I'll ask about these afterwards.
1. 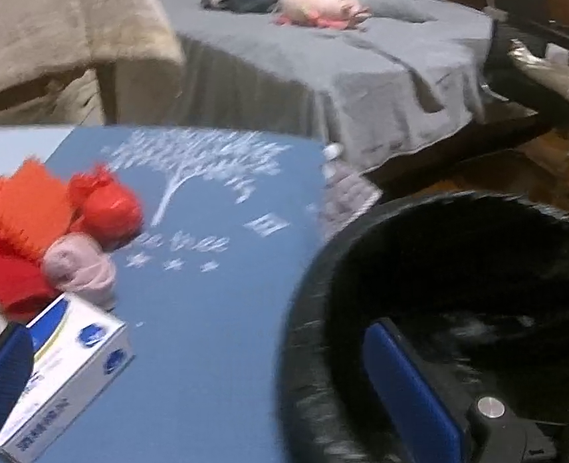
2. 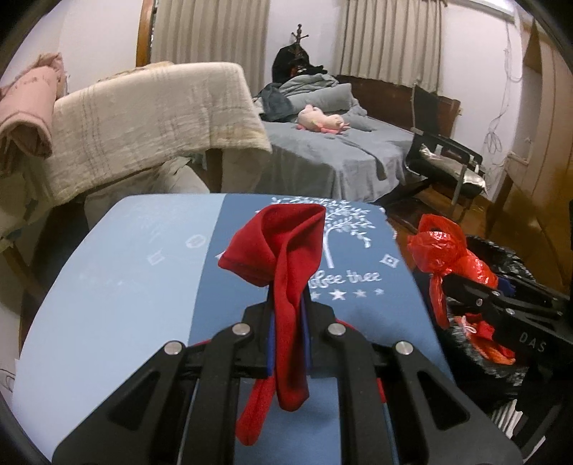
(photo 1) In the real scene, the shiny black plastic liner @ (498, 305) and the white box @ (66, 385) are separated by 394 millimeters, point to point.
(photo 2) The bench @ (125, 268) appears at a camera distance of 248 millimeters.
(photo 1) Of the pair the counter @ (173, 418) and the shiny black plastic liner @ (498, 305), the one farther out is the shiny black plastic liner.
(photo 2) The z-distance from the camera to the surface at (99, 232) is 301 millimeters.
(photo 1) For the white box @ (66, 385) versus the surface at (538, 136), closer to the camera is the white box @ (66, 385).
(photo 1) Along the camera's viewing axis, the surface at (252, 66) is 967 millimeters out.
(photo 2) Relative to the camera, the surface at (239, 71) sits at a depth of 497 millimeters.
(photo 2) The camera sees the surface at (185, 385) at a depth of 57 millimeters.
